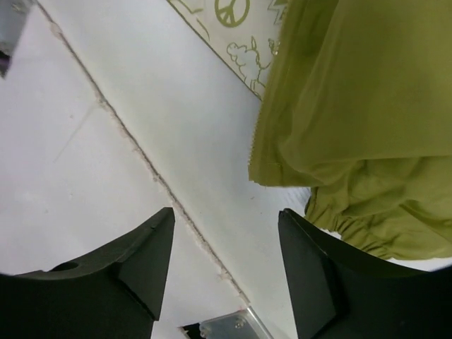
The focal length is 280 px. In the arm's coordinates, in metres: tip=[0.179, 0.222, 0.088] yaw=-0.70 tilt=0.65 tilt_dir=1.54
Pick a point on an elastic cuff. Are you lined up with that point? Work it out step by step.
Elastic cuff: pixel (353, 226)
Where the gripper would land if it went straight down: (271, 167)
Error right in the image: about 0.065 m
Error up in the image: about -0.038 m
Image right, in the arm's axes = (cos(yaw), sin(yaw)) = (cos(-0.70), sin(-0.70)) = (0.765, -0.644)
Image up, in the arm's axes = (-sin(yaw), cos(yaw)) = (0.644, 0.765)
Move = error right * image right + error up * image up = 0.065 * (0.765, -0.644) + (-0.038) * (0.644, 0.765) = (0.025, -0.071) m
Target = tip + move = (0.179, 0.222) + (0.025, -0.071) = (0.204, 0.151) m
Distance to move = sqrt(0.025^2 + (-0.071)^2) = 0.075 m
Lined up (within 0.02 m)? 0.075 >= 0.02, so no
